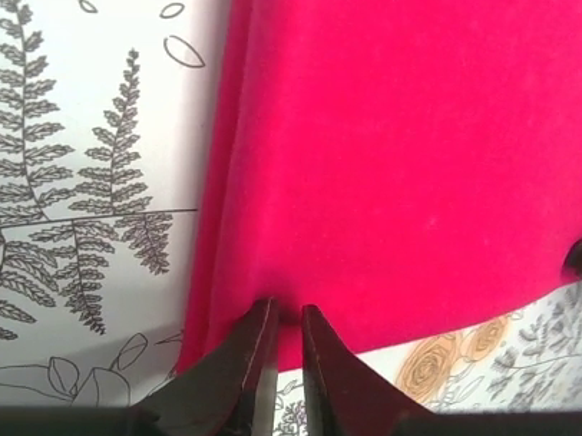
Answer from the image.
How far forward is the cloth at pixel (459, 81), measured from the fingertips along where the gripper points? Measure in cm. Leave out the unit. Answer: 5.2
How much left-right adjustment before the fingers are lined up with the cloth at pixel (459, 81)? Measure in cm. Answer: 4.8 to the right
